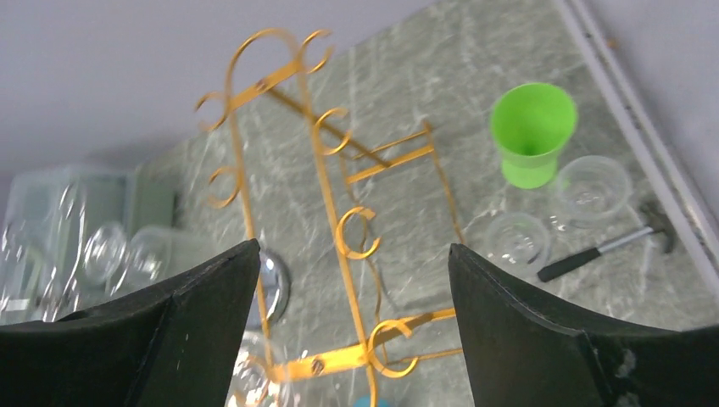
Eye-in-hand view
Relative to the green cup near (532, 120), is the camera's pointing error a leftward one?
Yes
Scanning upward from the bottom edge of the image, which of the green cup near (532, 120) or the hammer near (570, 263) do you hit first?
The hammer
